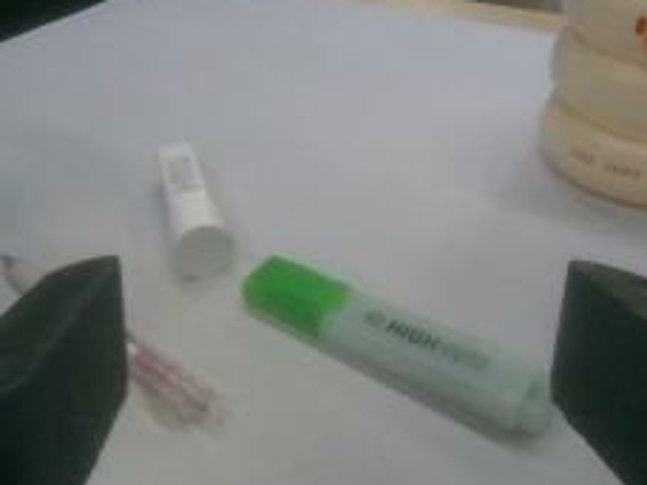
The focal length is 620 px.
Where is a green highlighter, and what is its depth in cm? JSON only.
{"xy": [398, 341], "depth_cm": 21.1}
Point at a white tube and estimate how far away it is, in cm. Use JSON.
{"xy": [191, 211], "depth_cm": 26.7}
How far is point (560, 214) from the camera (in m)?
0.277
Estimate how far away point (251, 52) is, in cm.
46.2
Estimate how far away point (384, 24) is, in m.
0.479
